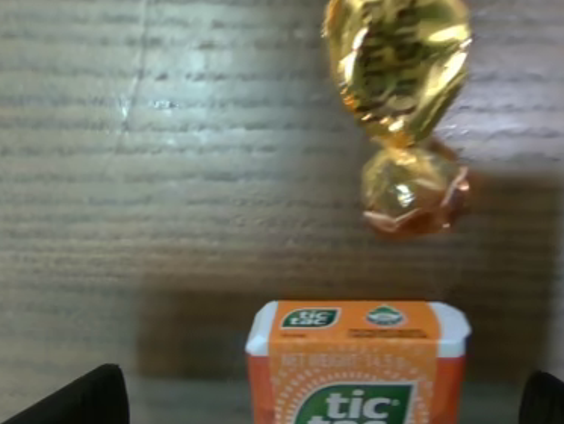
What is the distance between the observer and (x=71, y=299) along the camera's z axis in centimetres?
9.9

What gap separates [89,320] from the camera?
0.329 feet

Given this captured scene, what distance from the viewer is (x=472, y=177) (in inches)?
3.49

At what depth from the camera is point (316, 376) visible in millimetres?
82

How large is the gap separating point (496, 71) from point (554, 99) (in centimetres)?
1.1

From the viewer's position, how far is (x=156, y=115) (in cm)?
9.0

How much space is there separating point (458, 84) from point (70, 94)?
6.7 cm

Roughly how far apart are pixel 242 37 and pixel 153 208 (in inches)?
1.39

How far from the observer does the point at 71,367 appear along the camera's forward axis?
0.104 m

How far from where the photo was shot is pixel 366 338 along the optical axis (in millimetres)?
81

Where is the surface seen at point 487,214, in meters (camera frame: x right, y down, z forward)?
(0.039, 0.000, 0.091)

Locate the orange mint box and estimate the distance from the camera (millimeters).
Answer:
(356,397), 83 millimeters

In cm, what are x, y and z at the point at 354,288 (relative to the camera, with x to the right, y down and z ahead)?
(1.4, 1.5, 9.6)

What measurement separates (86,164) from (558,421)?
0.091 metres

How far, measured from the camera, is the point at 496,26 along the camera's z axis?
3.14 inches
